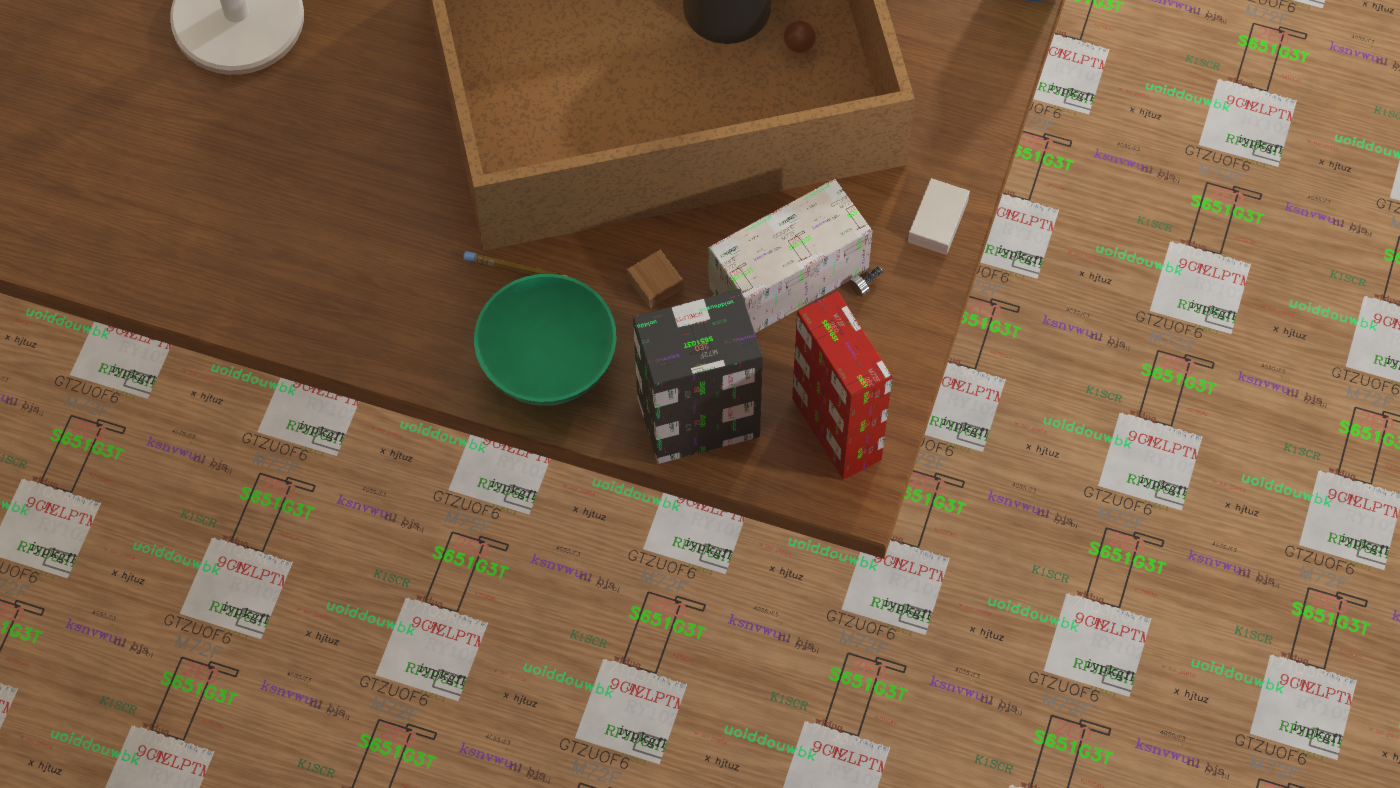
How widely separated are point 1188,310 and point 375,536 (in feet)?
3.335

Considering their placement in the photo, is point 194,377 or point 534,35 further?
point 194,377

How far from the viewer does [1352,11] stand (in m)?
3.766

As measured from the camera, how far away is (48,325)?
3588mm

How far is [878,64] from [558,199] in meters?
0.326

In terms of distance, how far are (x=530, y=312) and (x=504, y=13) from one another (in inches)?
12.79

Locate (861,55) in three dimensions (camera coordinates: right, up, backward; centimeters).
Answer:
(15.2, 31.9, -279.0)

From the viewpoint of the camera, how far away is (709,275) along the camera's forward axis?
2.669 m

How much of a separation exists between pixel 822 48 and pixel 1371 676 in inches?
43.27

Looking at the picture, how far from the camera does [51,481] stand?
3501 mm

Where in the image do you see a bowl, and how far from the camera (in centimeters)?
[545, 339], 266.6 centimeters

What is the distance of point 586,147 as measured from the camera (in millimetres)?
2750

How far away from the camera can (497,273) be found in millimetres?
2698

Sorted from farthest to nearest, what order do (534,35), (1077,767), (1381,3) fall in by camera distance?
1. (1381,3)
2. (1077,767)
3. (534,35)

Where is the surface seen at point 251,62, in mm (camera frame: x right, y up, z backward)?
(-421, 311, -2777)

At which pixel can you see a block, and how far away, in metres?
(655, 279), 2.673 metres

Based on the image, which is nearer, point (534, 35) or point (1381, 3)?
point (534, 35)

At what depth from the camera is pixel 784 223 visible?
103.54 inches

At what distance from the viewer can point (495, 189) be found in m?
2.611
